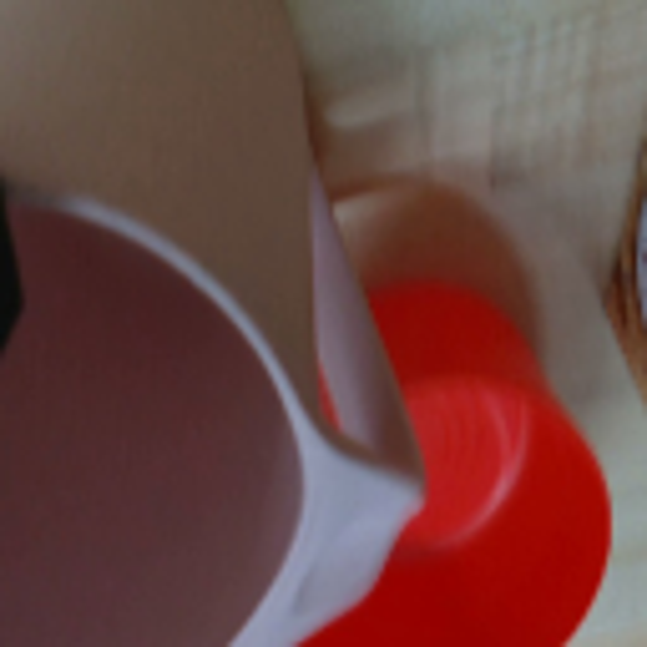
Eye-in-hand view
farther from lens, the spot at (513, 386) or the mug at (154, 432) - The spot at (513, 386)
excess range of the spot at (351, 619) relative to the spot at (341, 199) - 4.8 cm
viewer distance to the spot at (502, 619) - 22.5 cm
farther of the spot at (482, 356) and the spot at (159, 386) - The spot at (482, 356)
